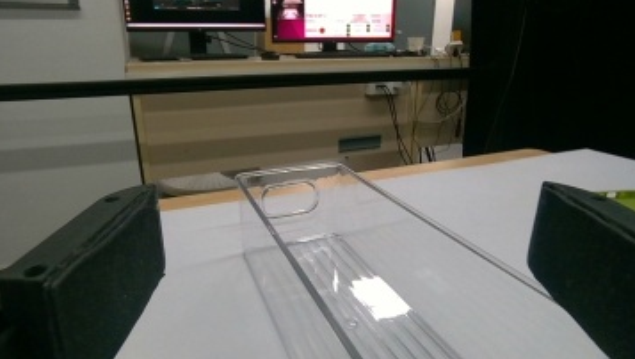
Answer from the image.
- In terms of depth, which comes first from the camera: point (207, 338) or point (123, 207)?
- point (123, 207)
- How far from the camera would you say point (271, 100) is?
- Roughly 147.5 cm.
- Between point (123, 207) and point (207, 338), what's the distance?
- Approximately 19.3 cm.
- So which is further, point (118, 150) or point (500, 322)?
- Point (118, 150) sits farther back.
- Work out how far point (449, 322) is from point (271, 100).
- It's about 131.9 cm.
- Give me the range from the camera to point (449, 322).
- Its depth is about 24.3 cm.
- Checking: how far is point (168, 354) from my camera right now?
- Around 23.1 cm.
